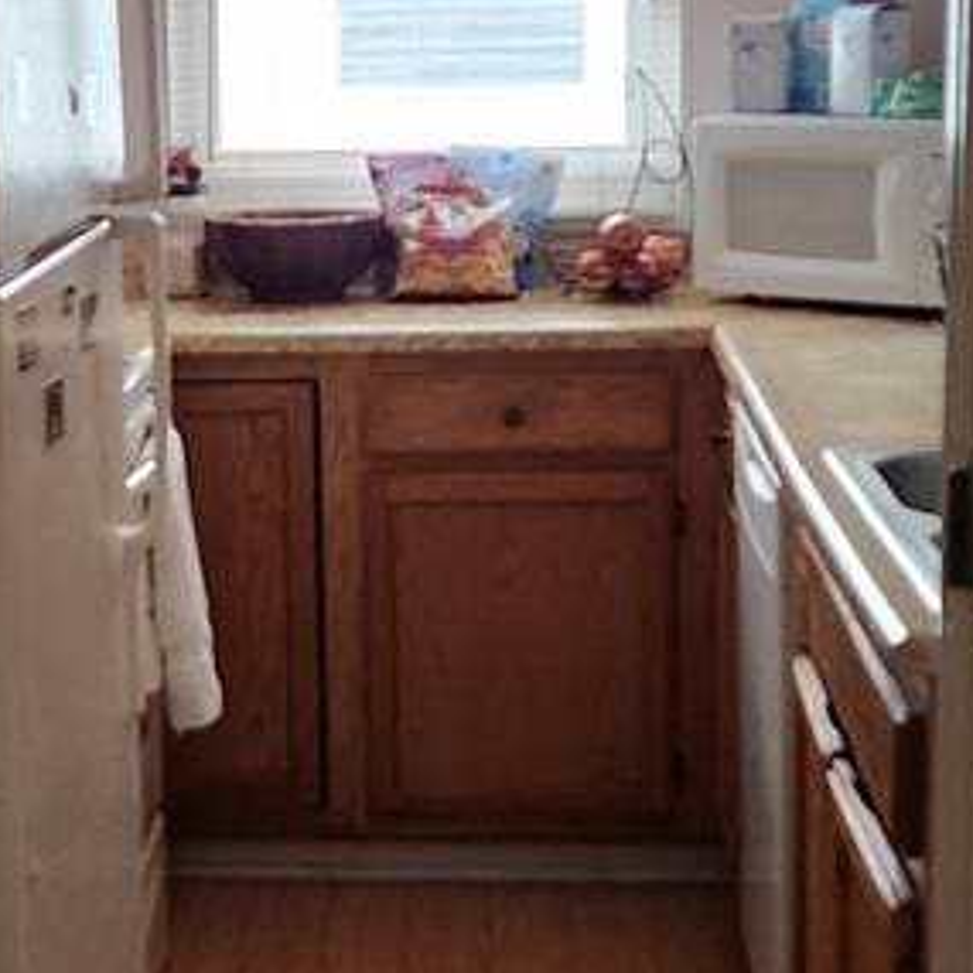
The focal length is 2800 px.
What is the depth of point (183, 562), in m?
3.590
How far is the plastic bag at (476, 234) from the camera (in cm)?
492.2
